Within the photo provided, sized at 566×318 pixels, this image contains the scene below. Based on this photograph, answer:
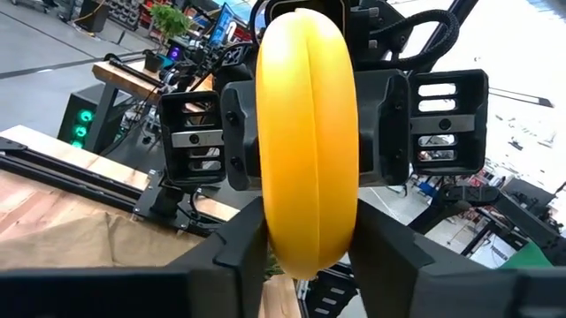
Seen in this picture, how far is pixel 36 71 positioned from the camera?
3068 mm

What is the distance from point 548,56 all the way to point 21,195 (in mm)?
5174

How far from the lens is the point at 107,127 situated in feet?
6.91

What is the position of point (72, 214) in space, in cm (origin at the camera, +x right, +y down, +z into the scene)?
(-43.3, 10.8, 58.0)

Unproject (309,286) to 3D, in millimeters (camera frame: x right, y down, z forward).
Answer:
(71, 367, 838)

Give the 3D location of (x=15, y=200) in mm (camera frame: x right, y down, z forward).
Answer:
(-515, 74, 543)

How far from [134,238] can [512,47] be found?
4783mm

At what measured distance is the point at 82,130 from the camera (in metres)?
2.06

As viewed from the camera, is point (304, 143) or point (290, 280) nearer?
point (304, 143)

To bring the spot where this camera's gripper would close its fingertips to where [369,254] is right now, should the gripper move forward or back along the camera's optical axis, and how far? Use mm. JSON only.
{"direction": "back", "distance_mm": 28}

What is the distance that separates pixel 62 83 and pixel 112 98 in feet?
6.67

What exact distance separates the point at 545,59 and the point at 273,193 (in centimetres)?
509.0

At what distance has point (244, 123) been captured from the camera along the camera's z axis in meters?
0.16

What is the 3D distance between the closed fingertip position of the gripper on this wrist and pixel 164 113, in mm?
121

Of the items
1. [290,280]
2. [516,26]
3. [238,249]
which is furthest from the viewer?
[516,26]

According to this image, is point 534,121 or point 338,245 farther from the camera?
point 534,121

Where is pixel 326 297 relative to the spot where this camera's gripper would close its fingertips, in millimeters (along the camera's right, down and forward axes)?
(117, 392, 754)

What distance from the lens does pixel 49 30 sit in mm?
4162

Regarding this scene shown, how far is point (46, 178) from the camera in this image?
0.62 m

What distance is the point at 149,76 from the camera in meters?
1.81

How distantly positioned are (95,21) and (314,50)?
589.0cm

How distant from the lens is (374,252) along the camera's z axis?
78mm

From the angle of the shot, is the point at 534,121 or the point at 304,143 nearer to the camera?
the point at 304,143

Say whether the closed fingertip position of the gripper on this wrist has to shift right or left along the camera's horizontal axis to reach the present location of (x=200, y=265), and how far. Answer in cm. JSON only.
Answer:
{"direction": "left", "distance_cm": 2.7}

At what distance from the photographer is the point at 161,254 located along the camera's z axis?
0.60m

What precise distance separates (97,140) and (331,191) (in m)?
2.36

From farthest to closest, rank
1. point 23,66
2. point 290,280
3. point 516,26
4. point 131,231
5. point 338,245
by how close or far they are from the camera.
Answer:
point 516,26 > point 23,66 > point 290,280 > point 131,231 > point 338,245
